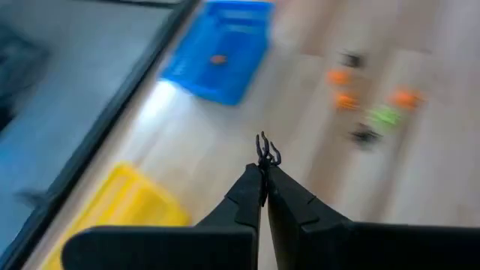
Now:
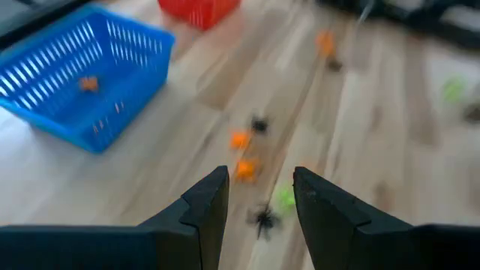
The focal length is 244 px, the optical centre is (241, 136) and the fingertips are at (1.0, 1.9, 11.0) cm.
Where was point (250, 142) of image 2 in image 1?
[348, 77]
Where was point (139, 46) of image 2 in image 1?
[248, 20]
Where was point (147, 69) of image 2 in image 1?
[256, 36]
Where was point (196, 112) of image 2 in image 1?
[298, 62]
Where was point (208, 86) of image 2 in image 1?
[306, 37]
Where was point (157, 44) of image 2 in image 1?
[261, 14]
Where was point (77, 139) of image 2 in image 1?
[219, 98]
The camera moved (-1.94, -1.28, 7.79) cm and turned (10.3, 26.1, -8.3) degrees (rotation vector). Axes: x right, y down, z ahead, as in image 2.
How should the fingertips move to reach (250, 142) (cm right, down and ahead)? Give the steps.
In image 1: (348, 77)
Lens distortion: small, but the point shifts too little to triangulate reliably
Depth by eye ≈ 27.0 cm
Right of the camera = (x − centre x) × depth ÷ focal length = (250 − 241) × 27.0 ÷ 244 = 1.0 cm
Down from the camera = (y − centre y) × depth ÷ focal length = (142 − 136) × 27.0 ÷ 244 = 0.7 cm
Offset = (right, down, depth) − fingertips = (1.0, 0.7, 27.0) − (1.0, 1.9, 11.0) = (0.0, -1.2, 16.0) cm
Would the fingertips close on that exact spot? no
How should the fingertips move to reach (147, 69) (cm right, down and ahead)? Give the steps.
In image 1: (256, 36)
Lens distortion: small
Without the rotation = (256, 36) rotated by (-10.3, -26.1, 8.3) degrees = (154, 75)
Shift in x = 154 − 147 = 7 px, too small to triangulate
Depth by eye ≈ 24.0 cm
Right of the camera = (x − centre x) × depth ÷ focal length = (147 − 241) × 24.0 ÷ 244 = -9.2 cm
Down from the camera = (y − centre y) × depth ÷ focal length = (69 − 136) × 24.0 ÷ 244 = -6.6 cm
Offset = (right, down, depth) − fingertips = (-9.2, -6.6, 24.0) − (1.0, 1.9, 11.0) = (-10.2, -8.5, 13.0) cm
Would the fingertips close on that exact spot? no
